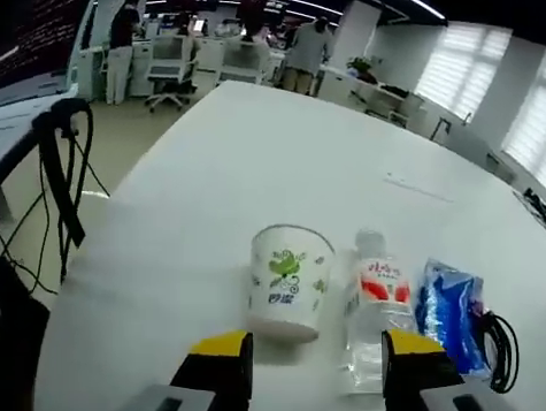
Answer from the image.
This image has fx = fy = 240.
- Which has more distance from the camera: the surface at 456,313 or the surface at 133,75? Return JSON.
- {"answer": "surface at 133,75"}
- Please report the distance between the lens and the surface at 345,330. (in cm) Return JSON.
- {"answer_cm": 19.7}
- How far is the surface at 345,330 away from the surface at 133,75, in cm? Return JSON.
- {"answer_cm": 336.0}
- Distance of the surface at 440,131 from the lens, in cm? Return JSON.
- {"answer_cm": 264.5}
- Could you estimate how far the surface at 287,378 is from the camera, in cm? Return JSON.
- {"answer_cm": 15.7}
